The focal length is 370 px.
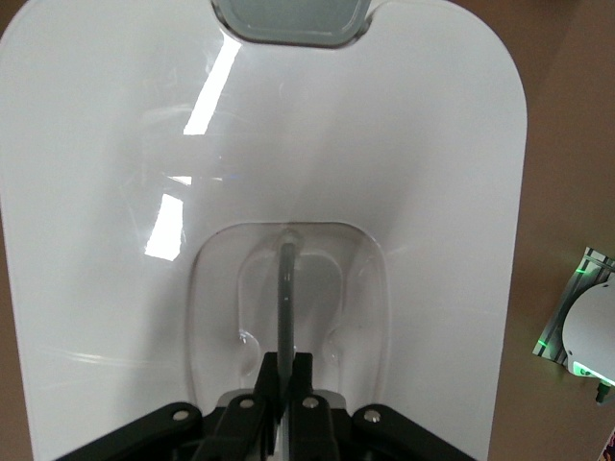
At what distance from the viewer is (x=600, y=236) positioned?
53.6 cm

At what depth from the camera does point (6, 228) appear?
16.9 cm

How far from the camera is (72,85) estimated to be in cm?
16.5

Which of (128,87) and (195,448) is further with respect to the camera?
(128,87)

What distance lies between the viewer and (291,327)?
174 millimetres

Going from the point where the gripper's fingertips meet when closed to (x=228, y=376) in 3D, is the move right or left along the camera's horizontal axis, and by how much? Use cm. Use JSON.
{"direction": "left", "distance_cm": 3.6}

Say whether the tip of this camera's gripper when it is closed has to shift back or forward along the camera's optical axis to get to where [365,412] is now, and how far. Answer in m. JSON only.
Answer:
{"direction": "back", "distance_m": 0.054}

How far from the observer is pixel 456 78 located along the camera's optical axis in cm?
19.8

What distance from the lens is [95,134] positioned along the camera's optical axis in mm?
177

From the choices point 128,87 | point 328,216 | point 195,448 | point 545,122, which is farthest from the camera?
point 545,122

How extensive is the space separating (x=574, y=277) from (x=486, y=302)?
42.6 centimetres

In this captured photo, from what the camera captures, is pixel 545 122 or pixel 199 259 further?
pixel 545 122

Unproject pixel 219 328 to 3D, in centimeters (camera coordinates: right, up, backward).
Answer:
(-5.1, -5.3, -20.8)

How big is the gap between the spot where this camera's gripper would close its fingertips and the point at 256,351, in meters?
0.047

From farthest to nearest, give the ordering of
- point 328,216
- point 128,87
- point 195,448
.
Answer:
point 328,216 > point 128,87 > point 195,448

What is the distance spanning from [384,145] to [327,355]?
0.126 m

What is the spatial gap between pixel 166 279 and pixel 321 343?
9.5 centimetres

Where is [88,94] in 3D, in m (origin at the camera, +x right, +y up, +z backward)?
(-0.102, 0.064, -0.169)

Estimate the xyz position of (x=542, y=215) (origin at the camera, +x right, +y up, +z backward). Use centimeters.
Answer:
(30.7, 2.5, -49.0)

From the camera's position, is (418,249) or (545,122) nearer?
(418,249)

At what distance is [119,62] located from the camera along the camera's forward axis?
6.70 inches

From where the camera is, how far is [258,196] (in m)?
0.202

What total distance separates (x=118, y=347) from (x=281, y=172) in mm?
129

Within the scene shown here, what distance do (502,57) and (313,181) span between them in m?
0.120

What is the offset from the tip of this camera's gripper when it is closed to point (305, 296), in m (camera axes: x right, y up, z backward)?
(0.007, 0.027, -0.048)

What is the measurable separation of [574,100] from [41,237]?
0.532 meters

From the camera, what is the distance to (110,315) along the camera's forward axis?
19.6cm
